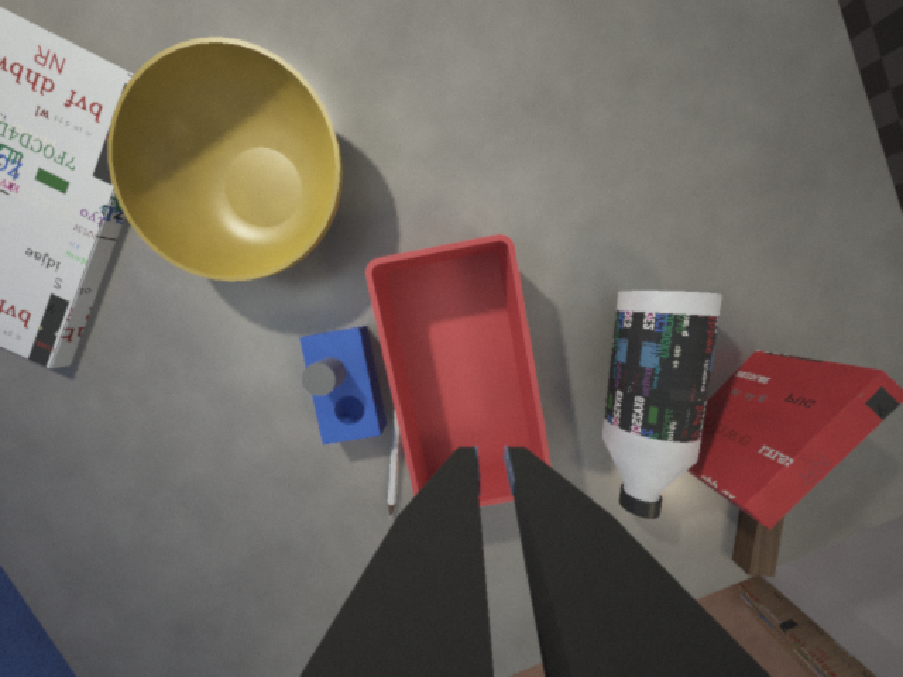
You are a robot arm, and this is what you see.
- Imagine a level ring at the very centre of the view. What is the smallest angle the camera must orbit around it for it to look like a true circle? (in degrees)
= 6
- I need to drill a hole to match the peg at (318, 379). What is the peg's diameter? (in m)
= 0.025
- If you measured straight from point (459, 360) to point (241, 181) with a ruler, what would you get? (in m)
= 0.235
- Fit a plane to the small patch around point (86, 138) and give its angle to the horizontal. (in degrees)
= 0
